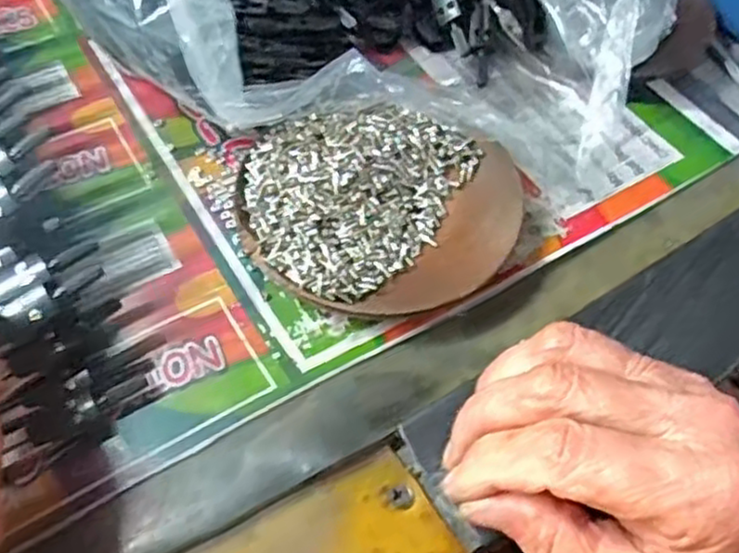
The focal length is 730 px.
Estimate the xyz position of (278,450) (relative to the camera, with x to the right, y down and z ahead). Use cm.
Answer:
(-3.1, 6.0, 25.0)

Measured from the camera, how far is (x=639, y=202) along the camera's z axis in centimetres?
32.3

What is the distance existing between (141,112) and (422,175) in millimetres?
136

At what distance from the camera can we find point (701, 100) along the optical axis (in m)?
0.365

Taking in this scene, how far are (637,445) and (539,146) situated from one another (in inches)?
7.14

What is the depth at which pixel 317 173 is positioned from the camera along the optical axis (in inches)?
11.47

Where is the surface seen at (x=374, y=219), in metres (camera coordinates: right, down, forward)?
(0.002, -0.023, 0.294)

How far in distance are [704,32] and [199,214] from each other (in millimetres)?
275

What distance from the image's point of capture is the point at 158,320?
0.922ft

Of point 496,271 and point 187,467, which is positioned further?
point 496,271

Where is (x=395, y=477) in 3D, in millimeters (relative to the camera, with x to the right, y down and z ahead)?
(9, 69, 251)

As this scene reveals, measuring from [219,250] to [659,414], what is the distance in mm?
179

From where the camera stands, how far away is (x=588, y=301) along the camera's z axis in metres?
0.291

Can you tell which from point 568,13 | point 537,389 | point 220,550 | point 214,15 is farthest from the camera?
point 568,13

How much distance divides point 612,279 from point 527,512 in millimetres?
126

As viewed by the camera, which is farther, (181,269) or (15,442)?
(181,269)

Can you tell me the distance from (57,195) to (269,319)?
0.111m

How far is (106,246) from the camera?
11.75 inches

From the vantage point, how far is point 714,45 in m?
0.383

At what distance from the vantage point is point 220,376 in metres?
0.268

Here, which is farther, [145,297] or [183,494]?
[145,297]

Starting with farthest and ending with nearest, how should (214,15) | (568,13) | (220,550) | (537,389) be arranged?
(568,13) > (214,15) > (220,550) > (537,389)

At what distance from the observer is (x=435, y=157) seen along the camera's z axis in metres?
0.315
